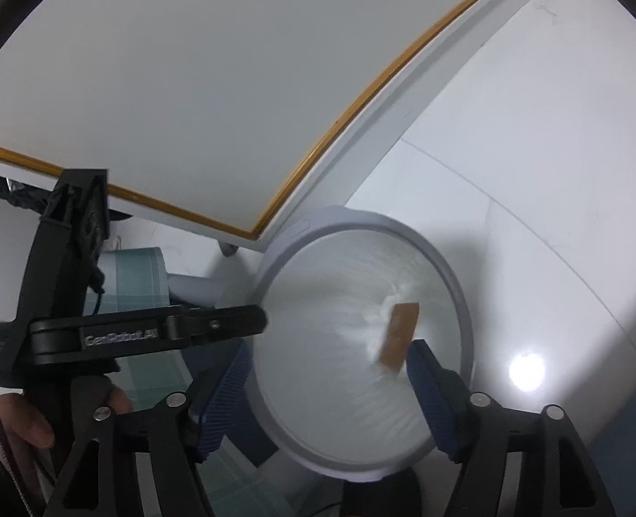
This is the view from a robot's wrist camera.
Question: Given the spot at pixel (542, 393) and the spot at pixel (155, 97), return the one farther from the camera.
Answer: The spot at pixel (542, 393).

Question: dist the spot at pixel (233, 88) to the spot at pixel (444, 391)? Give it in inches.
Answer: Around 11.3 inches.

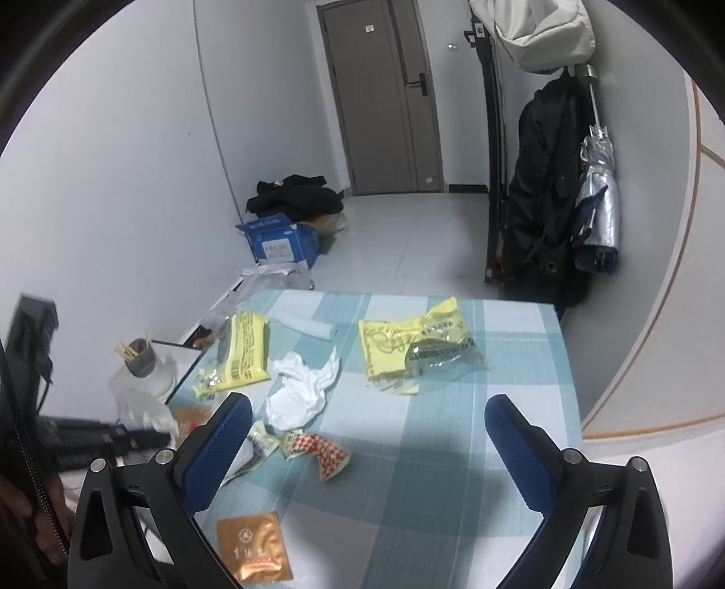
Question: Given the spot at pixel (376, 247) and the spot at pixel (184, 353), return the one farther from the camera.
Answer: The spot at pixel (376, 247).

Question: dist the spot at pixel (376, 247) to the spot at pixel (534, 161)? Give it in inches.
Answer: Around 44.6 inches.

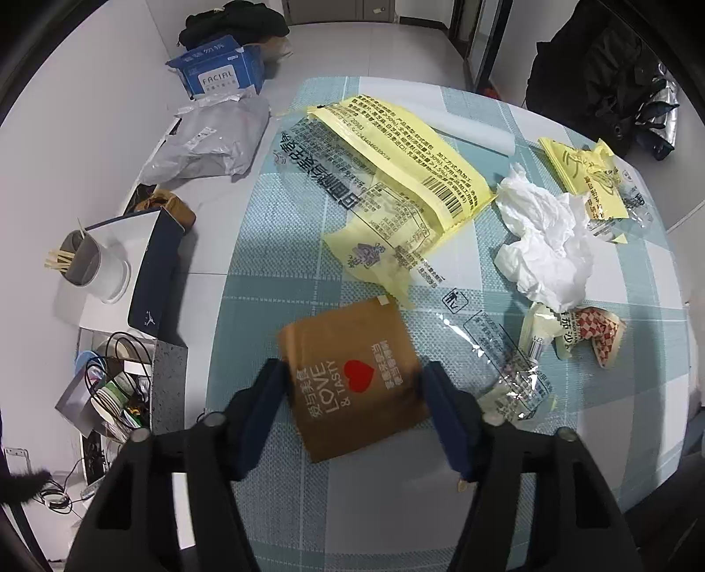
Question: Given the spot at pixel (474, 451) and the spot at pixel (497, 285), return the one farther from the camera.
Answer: The spot at pixel (497, 285).

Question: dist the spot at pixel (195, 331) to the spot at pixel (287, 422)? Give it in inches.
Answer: Around 20.9 inches.

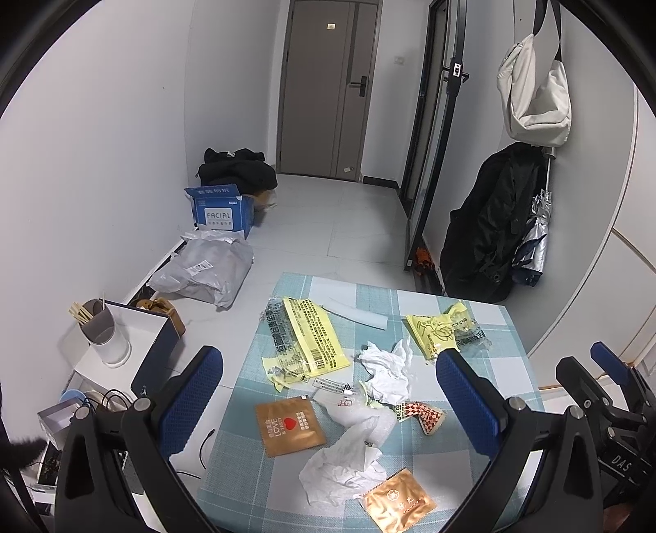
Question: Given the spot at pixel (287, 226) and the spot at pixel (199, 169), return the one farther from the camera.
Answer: The spot at pixel (287, 226).

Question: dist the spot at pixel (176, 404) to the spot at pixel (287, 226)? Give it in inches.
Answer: Around 55.2 inches.

